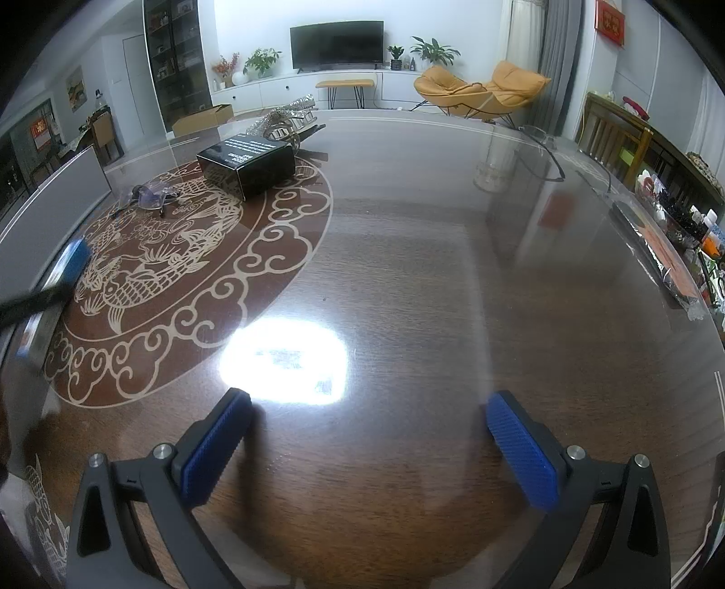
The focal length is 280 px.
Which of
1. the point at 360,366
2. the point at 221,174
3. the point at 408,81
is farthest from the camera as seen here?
the point at 408,81

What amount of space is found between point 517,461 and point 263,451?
9.6cm

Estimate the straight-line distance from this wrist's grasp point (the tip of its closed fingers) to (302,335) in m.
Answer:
0.04

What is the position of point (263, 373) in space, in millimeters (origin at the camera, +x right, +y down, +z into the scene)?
(-47, 28, 119)

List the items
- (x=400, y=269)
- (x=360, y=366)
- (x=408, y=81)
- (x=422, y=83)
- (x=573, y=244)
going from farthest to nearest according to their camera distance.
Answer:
1. (x=408, y=81)
2. (x=422, y=83)
3. (x=573, y=244)
4. (x=400, y=269)
5. (x=360, y=366)

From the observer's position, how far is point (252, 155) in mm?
191

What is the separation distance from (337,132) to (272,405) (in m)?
0.34

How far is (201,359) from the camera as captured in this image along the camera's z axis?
0.12 m

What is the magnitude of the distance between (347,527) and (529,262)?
181 mm

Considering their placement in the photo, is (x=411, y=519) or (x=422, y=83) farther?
(x=422, y=83)

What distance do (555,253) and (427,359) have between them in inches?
5.41

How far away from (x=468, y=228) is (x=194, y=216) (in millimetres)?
224

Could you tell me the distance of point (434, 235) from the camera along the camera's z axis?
6.89 inches

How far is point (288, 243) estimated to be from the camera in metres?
0.17

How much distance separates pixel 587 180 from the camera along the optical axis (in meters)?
0.27

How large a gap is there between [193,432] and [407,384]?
0.09 meters

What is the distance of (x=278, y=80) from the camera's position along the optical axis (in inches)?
74.83

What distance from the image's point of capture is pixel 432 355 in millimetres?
124

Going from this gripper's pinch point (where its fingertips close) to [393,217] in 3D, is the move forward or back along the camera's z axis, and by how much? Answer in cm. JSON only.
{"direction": "forward", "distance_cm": 5.8}

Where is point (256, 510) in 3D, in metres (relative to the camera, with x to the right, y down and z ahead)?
(-0.043, 0.078, 0.082)

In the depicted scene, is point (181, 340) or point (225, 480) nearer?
point (225, 480)

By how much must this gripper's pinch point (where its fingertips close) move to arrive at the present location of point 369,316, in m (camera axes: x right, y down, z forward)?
(0.000, -0.034, 0.008)

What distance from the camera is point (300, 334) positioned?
0.430 ft

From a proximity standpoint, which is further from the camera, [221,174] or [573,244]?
[221,174]

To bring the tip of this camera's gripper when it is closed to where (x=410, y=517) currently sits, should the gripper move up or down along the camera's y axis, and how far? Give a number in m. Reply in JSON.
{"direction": "down", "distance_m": 0.040}

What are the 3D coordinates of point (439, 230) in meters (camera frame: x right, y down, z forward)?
(0.050, -0.054, 0.179)

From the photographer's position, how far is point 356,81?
179.9 cm
